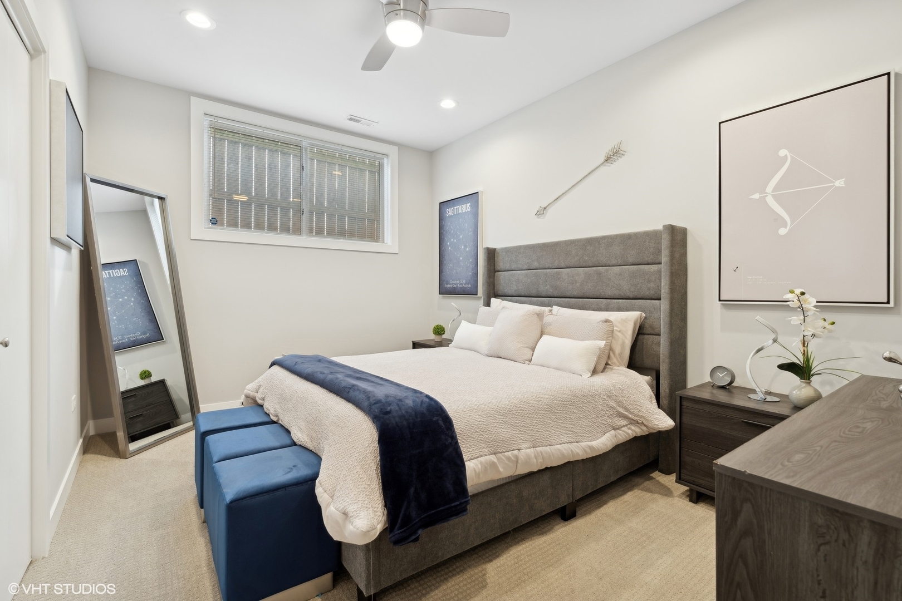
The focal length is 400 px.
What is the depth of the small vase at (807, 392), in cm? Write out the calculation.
Opposite edges: (793, 405), (814, 387)
True span ≈ 12.7 cm
Apparent span = √((814 - 793)² + (405 - 387)²) = 28 px
Distance = focal length × true span / apparent span = 400 × 12.7 / 28 = 181.4 cm
